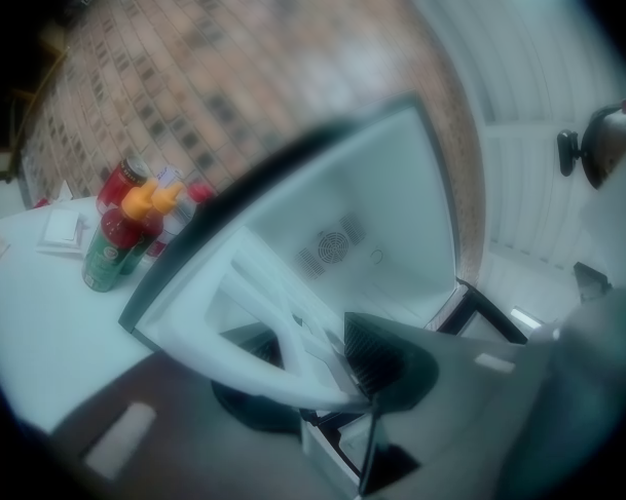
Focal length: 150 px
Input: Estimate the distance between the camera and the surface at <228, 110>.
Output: approximately 30 cm
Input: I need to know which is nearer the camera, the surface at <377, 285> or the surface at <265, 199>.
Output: the surface at <265, 199>
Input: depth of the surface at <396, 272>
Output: approximately 41 cm
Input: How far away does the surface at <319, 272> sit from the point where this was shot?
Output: approximately 39 cm
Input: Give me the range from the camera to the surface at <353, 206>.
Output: approximately 36 cm
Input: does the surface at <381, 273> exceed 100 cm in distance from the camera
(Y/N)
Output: N
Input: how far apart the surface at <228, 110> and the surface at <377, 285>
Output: approximately 65 cm
